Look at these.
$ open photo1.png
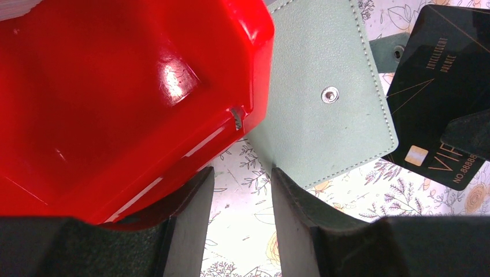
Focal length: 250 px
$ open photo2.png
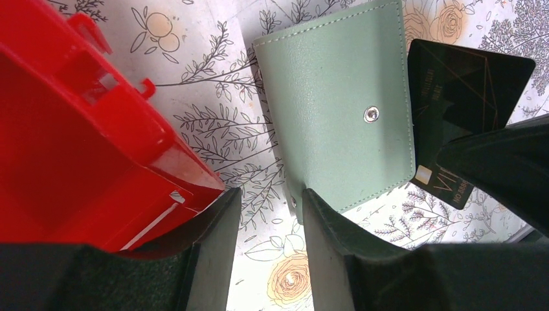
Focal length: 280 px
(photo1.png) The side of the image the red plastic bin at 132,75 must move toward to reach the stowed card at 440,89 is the right.
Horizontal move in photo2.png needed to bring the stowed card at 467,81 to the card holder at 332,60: left.
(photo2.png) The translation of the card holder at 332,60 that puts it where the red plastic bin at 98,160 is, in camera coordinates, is 0.10 metres left, 0.05 metres down and 0.01 metres back.
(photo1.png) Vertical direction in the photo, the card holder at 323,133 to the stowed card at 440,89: up.
